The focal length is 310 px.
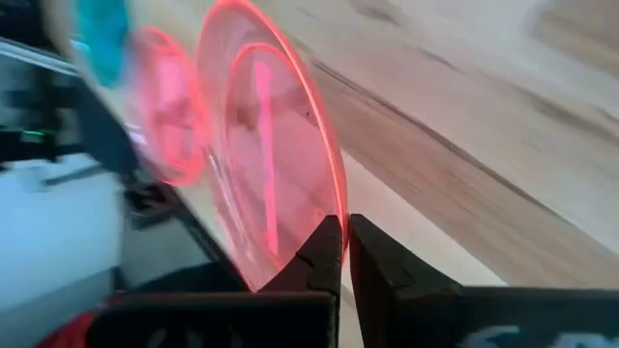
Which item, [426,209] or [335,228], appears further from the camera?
[426,209]

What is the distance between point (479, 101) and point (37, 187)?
125.58 inches

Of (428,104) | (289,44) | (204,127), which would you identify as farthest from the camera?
(204,127)

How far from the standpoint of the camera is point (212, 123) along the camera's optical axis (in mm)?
292

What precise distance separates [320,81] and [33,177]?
3.03m

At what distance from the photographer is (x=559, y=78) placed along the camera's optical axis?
0.431ft

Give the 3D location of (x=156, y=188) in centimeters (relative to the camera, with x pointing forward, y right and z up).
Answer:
(36.5, -18.7, -1.7)

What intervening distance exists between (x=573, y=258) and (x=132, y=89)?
1.466 ft

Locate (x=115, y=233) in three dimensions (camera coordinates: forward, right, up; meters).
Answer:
(3.122, -2.013, -0.593)

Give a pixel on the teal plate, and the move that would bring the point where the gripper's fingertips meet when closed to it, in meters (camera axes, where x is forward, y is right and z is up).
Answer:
[102, 39], offset (0.289, -0.286, 0.193)

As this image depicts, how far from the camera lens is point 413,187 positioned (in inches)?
7.26

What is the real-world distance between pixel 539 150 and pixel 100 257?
3.83 meters

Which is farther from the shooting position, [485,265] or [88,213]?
[88,213]

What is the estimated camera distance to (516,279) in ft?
0.53

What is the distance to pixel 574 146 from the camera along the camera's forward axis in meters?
0.13

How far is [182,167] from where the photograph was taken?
349 mm

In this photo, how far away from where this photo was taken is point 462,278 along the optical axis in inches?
7.03

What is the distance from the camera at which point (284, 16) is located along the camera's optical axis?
0.706 ft
